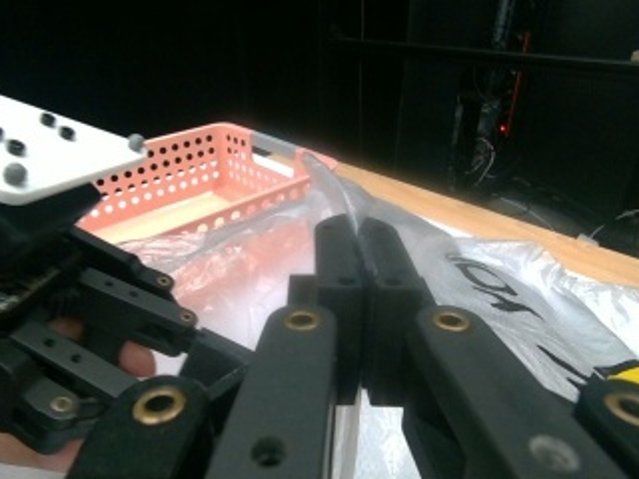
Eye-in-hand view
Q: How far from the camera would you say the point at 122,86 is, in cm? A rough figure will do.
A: 105
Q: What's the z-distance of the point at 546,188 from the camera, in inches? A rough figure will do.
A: 72
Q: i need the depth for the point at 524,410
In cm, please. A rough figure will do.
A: 5
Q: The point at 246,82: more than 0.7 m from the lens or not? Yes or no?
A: Yes.
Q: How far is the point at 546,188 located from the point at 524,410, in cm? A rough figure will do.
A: 200
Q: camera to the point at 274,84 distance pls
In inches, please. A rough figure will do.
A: 56
